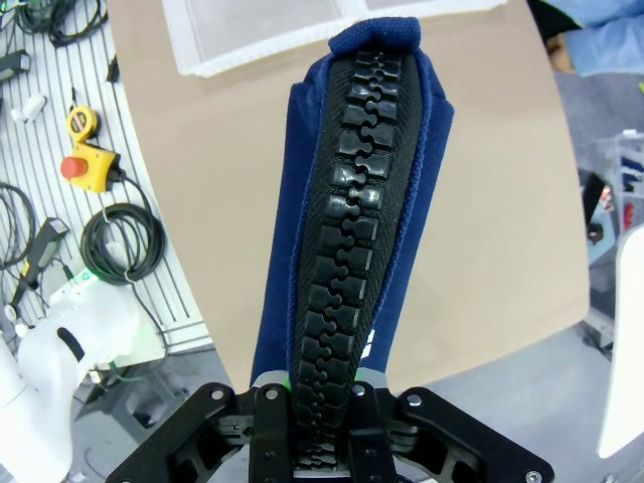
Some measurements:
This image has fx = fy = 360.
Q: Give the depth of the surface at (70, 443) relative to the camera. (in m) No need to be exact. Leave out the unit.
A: 0.34
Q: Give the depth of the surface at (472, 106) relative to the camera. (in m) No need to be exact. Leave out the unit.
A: 0.43
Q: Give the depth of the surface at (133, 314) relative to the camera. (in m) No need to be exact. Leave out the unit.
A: 0.60
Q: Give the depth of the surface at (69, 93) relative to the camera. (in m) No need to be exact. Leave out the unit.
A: 0.54
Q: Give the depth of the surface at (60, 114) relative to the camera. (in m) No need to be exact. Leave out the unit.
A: 0.55
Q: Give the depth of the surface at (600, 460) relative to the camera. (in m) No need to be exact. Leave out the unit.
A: 1.73
